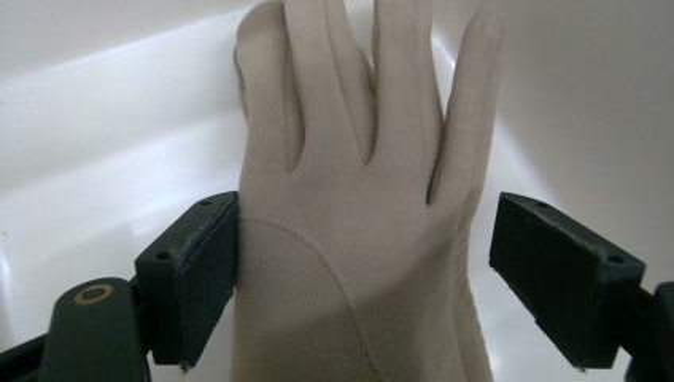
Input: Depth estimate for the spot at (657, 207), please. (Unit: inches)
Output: Roughly 5.2 in.
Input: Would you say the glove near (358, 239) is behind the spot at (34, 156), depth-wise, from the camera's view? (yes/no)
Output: No.
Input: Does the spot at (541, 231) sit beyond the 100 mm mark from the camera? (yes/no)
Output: No.
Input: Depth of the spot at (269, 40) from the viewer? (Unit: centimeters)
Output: Maybe 13.0 cm.
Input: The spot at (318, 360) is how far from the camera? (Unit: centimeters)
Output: The spot at (318, 360) sits about 8.7 cm away.
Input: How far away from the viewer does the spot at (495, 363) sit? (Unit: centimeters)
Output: Looks like 13.6 cm.
